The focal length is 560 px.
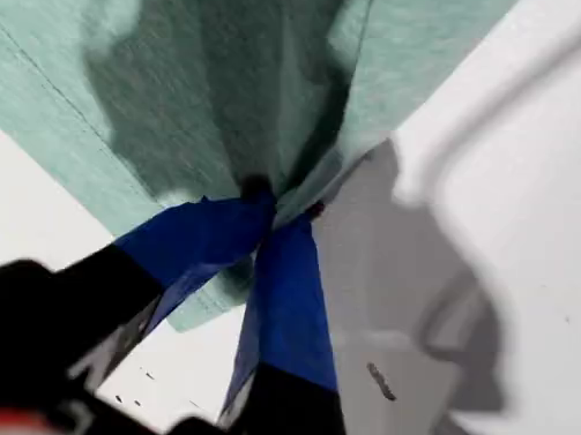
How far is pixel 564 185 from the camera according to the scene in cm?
11.7

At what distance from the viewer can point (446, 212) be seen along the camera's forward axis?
12.8cm

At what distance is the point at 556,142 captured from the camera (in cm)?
11.3

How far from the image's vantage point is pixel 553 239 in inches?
4.87

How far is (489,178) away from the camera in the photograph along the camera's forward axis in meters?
0.121

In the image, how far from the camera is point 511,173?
11.9 centimetres

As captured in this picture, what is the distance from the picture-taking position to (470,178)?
122 mm

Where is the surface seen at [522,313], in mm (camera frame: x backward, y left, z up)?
(-136, -55, -23)

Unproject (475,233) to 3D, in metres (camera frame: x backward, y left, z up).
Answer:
(-0.129, -0.041, -0.004)

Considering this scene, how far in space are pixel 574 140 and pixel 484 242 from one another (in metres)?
0.029

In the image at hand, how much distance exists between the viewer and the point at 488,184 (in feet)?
0.399

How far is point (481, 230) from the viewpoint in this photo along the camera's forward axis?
5.04 inches

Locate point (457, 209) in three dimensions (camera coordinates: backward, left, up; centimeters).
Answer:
(-12.7, -3.7, 0.2)
